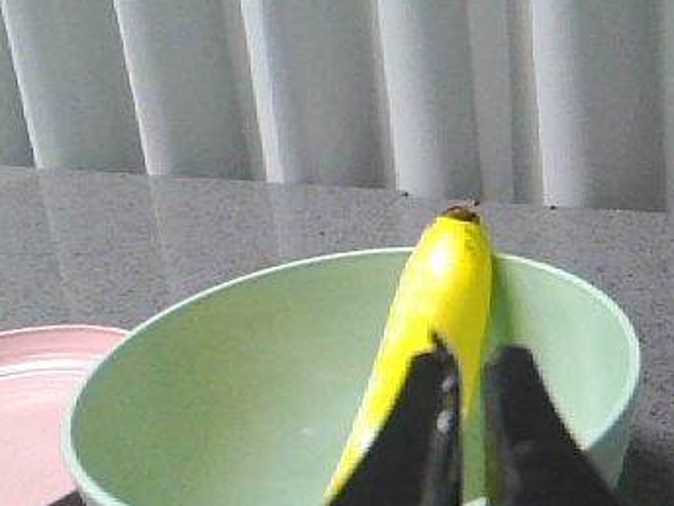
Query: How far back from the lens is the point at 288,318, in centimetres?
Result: roughly 43.1 centimetres
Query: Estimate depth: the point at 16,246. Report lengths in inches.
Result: roughly 31.8 inches
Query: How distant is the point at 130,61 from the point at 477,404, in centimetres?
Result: roughly 86.5 centimetres
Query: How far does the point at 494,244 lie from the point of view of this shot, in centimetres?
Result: roughly 68.0 centimetres
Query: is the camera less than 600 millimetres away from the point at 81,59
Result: no
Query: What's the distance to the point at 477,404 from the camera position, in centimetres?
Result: roughly 9.7 centimetres
